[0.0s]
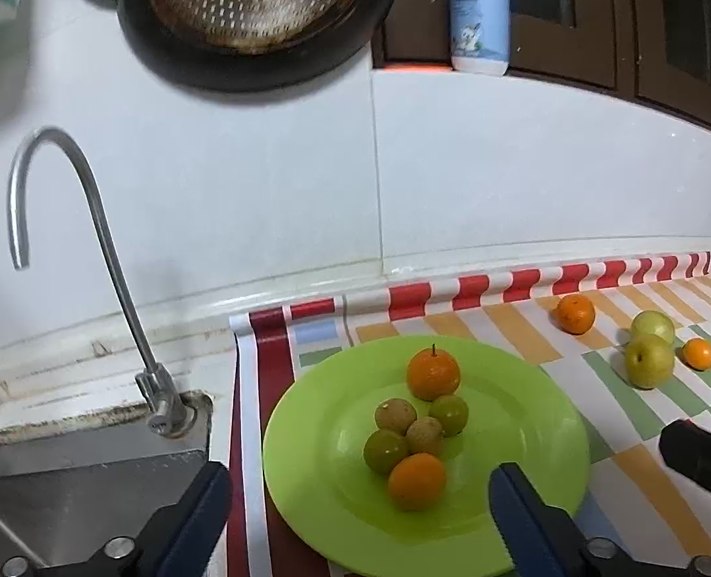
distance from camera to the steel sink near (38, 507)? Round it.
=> 0.23 meters
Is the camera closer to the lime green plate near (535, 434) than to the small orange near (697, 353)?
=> yes
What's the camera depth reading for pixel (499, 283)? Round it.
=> 0.41 meters
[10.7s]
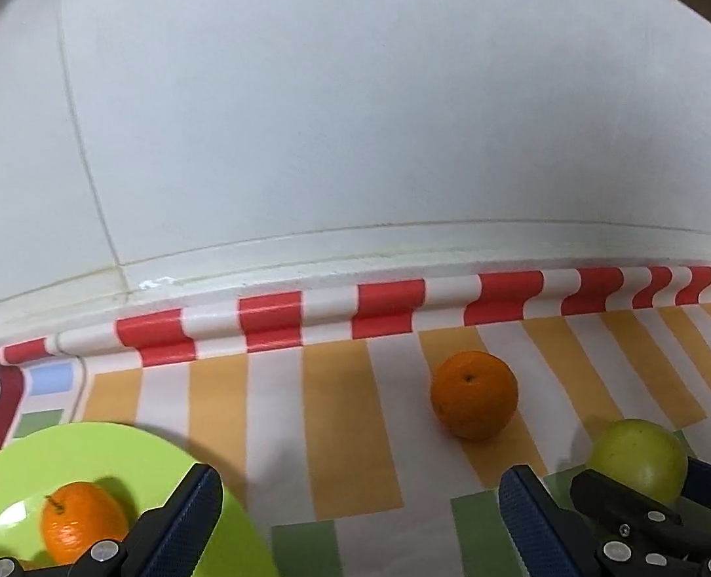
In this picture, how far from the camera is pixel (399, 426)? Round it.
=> 0.19 meters
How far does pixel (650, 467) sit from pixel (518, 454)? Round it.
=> 0.07 meters
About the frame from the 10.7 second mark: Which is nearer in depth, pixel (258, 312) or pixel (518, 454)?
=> pixel (518, 454)
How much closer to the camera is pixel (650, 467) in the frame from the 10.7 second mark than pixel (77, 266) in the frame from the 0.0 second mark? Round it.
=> 0.21 meters
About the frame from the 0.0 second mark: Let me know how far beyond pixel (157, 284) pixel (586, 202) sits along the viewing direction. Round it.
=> 0.06 meters
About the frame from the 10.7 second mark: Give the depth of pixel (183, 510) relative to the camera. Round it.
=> 0.08 meters
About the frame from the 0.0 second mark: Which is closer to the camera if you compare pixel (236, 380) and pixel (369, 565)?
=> pixel (369, 565)
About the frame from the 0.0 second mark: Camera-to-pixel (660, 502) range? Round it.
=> 0.18 meters
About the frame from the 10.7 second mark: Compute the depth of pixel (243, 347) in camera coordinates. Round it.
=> 0.23 meters
